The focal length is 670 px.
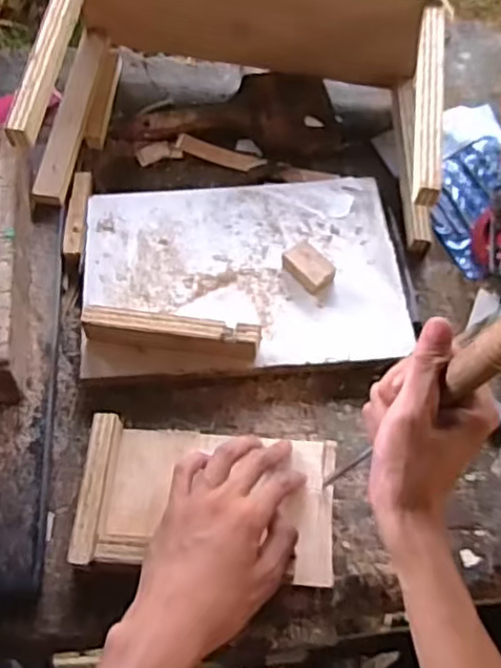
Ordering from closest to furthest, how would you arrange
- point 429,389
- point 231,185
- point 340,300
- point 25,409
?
point 429,389 → point 25,409 → point 340,300 → point 231,185

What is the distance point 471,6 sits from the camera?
89.59 inches

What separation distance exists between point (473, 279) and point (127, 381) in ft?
1.099

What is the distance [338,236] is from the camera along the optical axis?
0.623 m

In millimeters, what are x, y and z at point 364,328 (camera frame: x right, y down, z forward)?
(98, -7, 577)

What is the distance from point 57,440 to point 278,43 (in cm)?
46.6

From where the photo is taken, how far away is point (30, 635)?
1.590 ft

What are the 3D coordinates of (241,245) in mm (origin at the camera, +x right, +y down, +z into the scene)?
(-9, -84, 614)

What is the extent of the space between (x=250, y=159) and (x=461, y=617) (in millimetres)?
463

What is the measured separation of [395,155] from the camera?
693 millimetres

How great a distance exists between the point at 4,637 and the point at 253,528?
191mm

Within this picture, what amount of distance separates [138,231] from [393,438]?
32.0cm

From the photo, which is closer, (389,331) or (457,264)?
(389,331)

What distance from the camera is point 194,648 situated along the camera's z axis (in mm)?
418

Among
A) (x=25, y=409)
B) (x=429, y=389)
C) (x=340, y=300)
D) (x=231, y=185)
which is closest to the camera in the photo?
(x=429, y=389)

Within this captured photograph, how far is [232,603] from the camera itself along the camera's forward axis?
0.436 m

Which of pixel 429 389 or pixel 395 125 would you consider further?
pixel 395 125

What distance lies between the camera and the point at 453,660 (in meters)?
0.402

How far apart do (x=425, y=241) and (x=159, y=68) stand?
364 millimetres

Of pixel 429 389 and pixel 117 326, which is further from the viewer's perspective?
pixel 117 326

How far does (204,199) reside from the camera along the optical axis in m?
0.635

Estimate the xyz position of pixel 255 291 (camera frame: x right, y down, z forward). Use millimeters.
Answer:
(4, -40, 592)

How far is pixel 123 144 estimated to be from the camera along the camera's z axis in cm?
68.9
